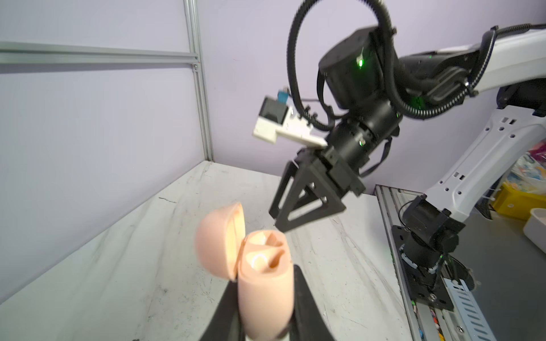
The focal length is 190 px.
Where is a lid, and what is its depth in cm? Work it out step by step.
Position in the image: (220, 230)
Endpoints: (196, 233), (241, 242)
Size in pixels = sqrt((241 - 196)**2 + (242 - 233)**2) = 46 px
Actual size ~ 1.8 cm
Depth = focal length * actual size / size in pixels = 190 * 1.8 / 46 = 7.4 cm
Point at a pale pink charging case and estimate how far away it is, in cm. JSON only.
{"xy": [253, 259], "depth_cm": 7.0}
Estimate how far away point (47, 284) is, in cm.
38.1
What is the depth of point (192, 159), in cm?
83.5
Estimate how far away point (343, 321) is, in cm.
34.3
